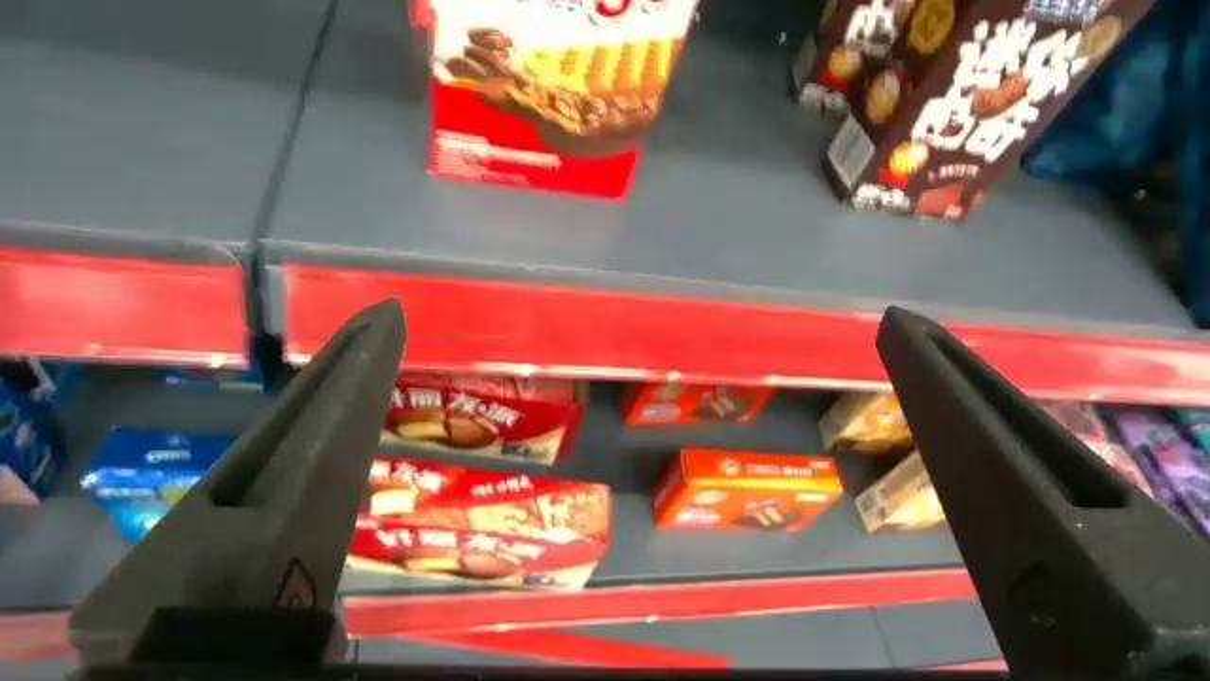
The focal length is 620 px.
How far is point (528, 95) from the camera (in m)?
0.269
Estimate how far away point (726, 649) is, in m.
0.652
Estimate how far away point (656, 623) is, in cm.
64.6
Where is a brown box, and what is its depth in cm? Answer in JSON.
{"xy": [965, 95], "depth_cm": 32.0}
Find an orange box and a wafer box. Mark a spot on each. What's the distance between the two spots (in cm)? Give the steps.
Orange box: pixel (745, 487), depth ≈ 61.7 cm
Wafer box: pixel (549, 95), depth ≈ 27.2 cm
Gap across the image ≈ 30.5 cm
Depth gap = 61.7 - 27.2 = 34.5 cm
Distance = sqrt(gap across the image^2 + depth gap^2) = sqrt(30.5^2 + 34.5^2) = 46.0 cm
